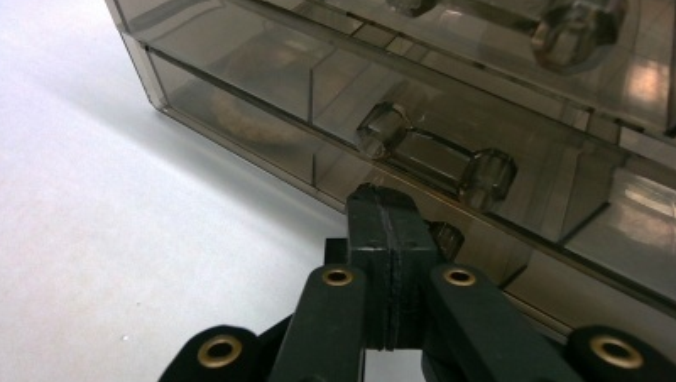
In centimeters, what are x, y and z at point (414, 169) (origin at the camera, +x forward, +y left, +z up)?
(8.3, -1.7, 0.5)

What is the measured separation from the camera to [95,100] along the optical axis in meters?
0.160

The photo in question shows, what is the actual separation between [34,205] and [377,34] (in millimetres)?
131

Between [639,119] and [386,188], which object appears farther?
[386,188]

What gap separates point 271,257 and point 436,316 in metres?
0.069

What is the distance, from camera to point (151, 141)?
0.149 meters

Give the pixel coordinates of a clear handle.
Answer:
[436, 156]

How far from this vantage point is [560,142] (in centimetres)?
7.0

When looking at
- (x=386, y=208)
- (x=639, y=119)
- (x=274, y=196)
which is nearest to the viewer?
(x=639, y=119)

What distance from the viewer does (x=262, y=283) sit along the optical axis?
0.116 meters

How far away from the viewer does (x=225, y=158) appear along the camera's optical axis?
14.6 cm

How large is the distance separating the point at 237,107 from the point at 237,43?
2.5cm

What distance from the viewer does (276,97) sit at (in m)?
0.107

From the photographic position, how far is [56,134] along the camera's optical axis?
148mm

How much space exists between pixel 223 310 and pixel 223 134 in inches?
2.56

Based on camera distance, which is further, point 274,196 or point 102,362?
point 274,196

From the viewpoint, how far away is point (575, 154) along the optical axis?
7.0cm

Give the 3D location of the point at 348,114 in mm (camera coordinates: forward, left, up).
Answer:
(95, -3, 20)
